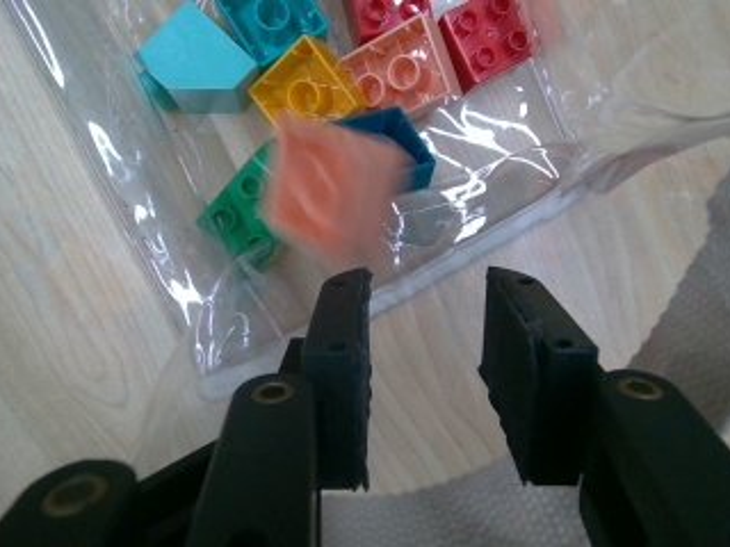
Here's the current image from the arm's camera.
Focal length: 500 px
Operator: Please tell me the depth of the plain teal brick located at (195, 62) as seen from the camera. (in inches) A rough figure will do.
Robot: That's 7 in.
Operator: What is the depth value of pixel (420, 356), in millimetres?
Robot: Estimated at 227 mm.
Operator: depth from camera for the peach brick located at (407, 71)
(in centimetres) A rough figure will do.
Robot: Maybe 19 cm.
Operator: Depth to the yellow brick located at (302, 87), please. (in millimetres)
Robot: Roughly 187 mm.
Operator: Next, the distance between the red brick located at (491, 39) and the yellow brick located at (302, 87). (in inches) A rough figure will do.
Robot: roughly 3 in
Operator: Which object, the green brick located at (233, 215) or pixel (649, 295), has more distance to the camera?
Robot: Pixel (649, 295) is further.
